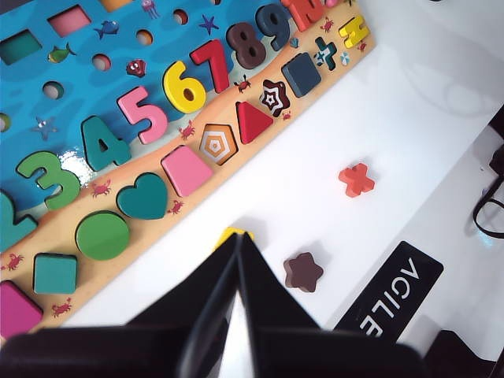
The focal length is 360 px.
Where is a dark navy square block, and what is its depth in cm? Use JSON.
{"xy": [302, 74], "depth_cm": 33.2}
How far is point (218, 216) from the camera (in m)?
0.294
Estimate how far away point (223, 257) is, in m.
0.099
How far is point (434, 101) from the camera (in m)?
0.416
